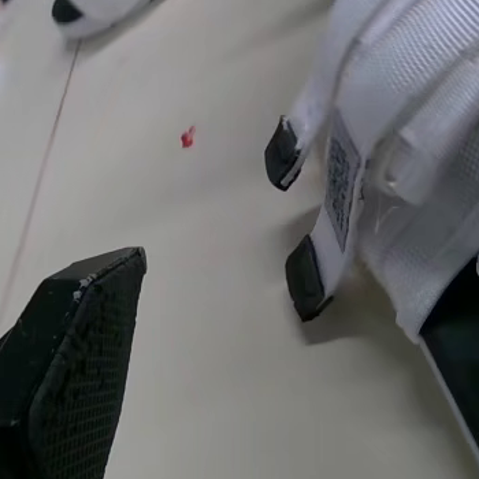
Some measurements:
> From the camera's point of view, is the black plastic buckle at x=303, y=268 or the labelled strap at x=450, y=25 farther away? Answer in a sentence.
Between the labelled strap at x=450, y=25 and the black plastic buckle at x=303, y=268, the more distant from the lens is the black plastic buckle.
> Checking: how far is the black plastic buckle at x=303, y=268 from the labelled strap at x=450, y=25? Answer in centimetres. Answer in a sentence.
The actual distance between the black plastic buckle at x=303, y=268 and the labelled strap at x=450, y=25 is close to 8.4 cm.
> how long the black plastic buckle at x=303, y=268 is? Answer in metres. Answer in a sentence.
The true length of the black plastic buckle at x=303, y=268, not its pixel size, is 0.022 m.
